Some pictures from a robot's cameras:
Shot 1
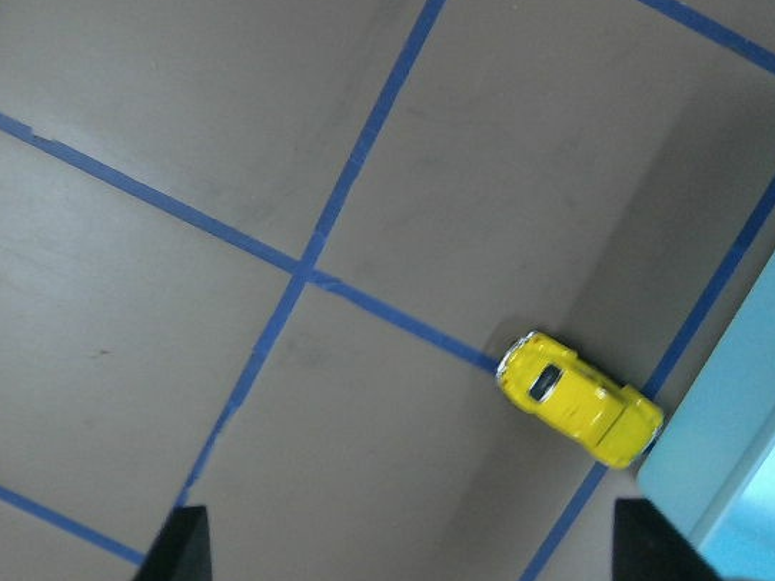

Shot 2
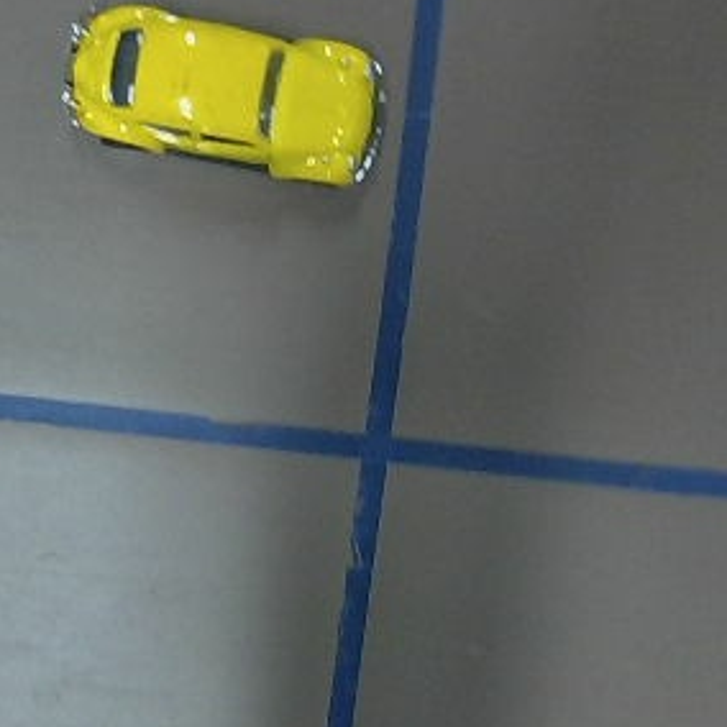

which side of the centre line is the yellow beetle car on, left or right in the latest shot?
left

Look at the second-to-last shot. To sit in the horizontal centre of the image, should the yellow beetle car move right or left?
left

